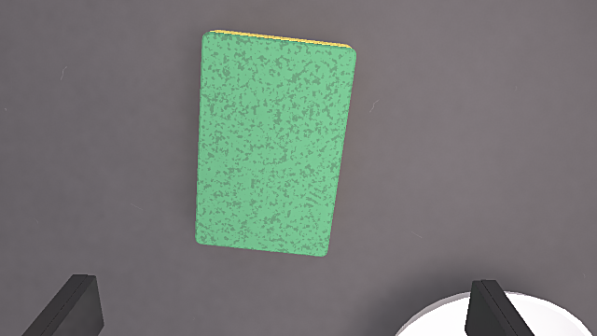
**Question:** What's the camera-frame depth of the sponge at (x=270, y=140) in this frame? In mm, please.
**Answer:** Close to 224 millimeters.

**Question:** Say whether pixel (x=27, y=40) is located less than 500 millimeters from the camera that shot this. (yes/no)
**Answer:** Yes

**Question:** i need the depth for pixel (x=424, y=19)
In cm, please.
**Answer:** The depth is 23.0 centimeters.

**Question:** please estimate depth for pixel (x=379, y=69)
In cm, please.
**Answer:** I'd estimate 23.8 centimeters.

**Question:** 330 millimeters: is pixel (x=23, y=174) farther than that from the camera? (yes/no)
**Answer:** No

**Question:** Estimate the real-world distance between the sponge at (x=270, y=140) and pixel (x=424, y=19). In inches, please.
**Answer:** That's roughly 4.0 inches.

